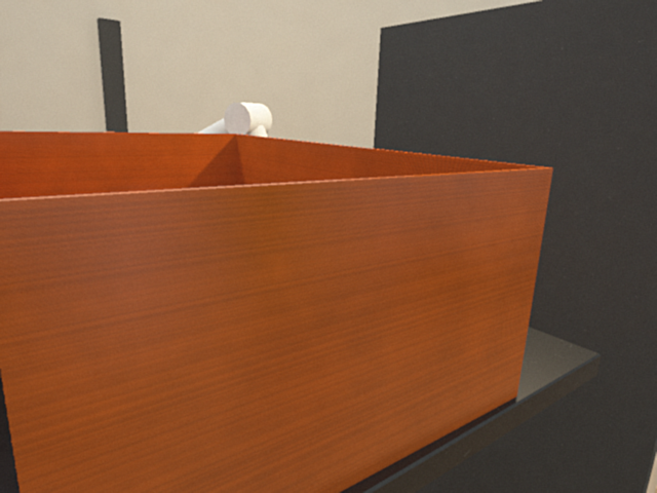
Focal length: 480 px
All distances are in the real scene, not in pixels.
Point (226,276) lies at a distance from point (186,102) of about 2746 millimetres.
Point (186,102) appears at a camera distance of 2744 millimetres.
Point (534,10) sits 834 millimetres from the camera.
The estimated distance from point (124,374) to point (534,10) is 895 millimetres.
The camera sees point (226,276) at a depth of 244 millimetres.
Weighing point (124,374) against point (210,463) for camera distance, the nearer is point (124,374).
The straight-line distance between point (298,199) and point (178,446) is 144 millimetres.
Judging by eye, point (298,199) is 260 millimetres from the camera.
